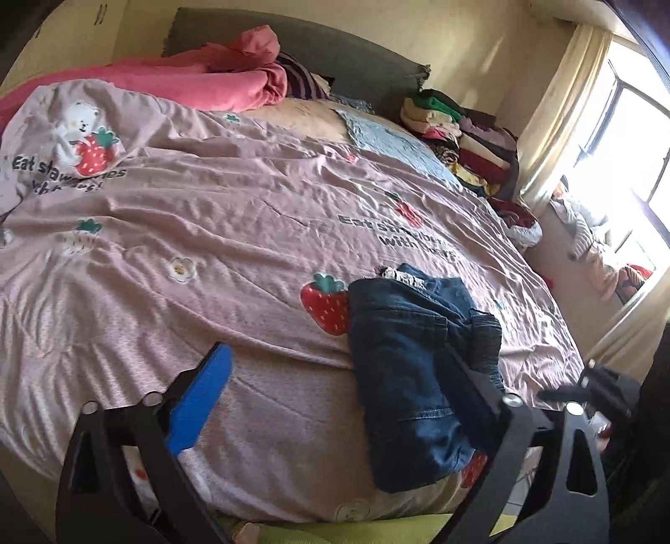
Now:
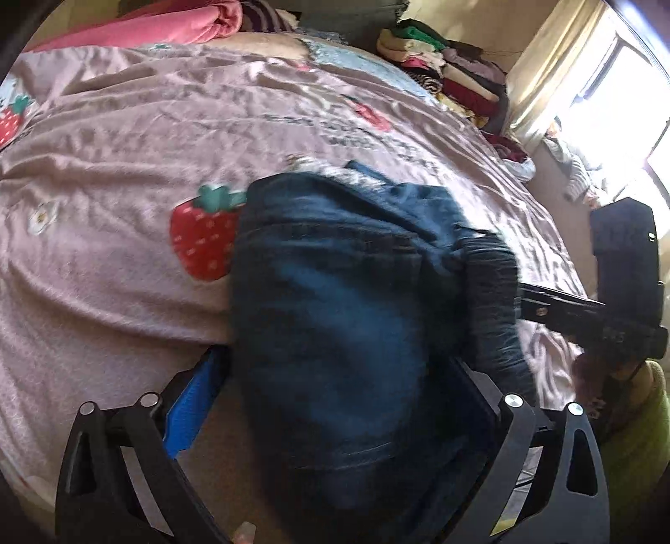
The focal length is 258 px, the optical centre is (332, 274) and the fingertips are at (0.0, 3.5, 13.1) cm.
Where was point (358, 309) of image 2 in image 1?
[421, 353]
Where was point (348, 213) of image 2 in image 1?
[413, 305]
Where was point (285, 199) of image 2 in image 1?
[383, 296]
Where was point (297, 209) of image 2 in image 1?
[391, 302]
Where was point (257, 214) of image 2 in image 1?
[366, 302]
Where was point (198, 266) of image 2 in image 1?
[328, 327]
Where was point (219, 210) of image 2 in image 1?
[330, 292]
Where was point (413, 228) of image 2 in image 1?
[445, 313]
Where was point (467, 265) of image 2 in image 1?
[473, 334]
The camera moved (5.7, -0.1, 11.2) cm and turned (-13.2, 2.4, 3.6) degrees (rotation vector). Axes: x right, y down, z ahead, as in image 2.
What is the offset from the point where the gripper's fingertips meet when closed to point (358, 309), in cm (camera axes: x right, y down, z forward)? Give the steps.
Same point in image 1: (421, 353)
Lens distortion: too large to triangulate
Estimated depth ≈ 9.9 cm
Right of the camera = (x - centre x) × depth / focal length = (358 - 332) × 9.9 / 258 = 1.0 cm
Down from the camera = (y - centre y) × depth / focal length = (309 - 274) × 9.9 / 258 = 1.3 cm
From the fingertips = (right, down, depth) - fingertips = (1.0, 1.3, 9.9) - (0.0, 3.5, 13.1) = (1.0, -2.2, -3.2) cm
Between the fingers? no
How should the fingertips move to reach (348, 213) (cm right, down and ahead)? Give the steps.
Same point in image 1: (413, 305)
Lens distortion: too large to triangulate
Estimated depth ≈ 12.0 cm
Right of the camera = (x - centre x) × depth / focal length = (348 - 332) × 12.0 / 258 = 0.7 cm
Down from the camera = (y - centre y) × depth / focal length = (213 - 274) × 12.0 / 258 = -2.8 cm
From the fingertips = (right, down, depth) - fingertips = (0.7, -2.8, 12.0) - (0.0, 3.5, 13.1) = (0.7, -6.3, -1.1) cm
Between the fingers? no
